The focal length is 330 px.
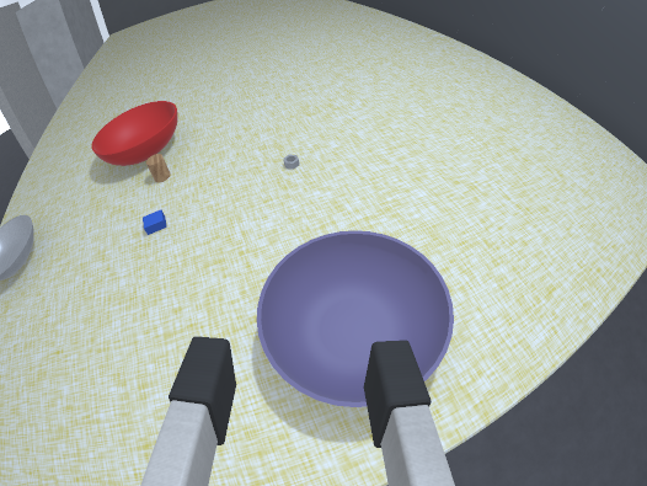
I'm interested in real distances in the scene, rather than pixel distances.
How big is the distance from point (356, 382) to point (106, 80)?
932 mm

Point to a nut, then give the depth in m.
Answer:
[290,161], 0.370 m

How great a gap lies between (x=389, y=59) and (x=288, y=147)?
0.347 m

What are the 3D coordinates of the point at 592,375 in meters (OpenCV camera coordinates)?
(1.103, 0.557, 0.956)

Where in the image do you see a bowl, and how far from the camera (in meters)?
(351,311), 0.246 meters

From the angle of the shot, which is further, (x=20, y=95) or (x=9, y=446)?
(x=20, y=95)

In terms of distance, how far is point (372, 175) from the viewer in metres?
0.348

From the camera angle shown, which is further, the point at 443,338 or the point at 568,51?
the point at 568,51

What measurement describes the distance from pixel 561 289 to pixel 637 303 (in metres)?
1.643

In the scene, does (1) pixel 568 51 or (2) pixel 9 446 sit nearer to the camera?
(2) pixel 9 446

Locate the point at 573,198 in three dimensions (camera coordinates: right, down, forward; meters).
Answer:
(0.302, -0.048, 0.313)

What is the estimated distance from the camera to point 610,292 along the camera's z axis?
235 millimetres

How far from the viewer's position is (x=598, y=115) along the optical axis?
1.367 ft

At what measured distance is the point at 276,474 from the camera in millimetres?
177

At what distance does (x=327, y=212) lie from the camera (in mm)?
317

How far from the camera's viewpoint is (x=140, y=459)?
17.6 cm

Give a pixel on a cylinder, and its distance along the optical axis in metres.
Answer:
(158, 167), 0.348 metres

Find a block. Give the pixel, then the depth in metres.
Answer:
(154, 222), 0.305 metres

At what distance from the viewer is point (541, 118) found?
42.5 cm

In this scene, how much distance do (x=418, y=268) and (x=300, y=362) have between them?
108 millimetres

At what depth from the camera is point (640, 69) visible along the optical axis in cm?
29.6
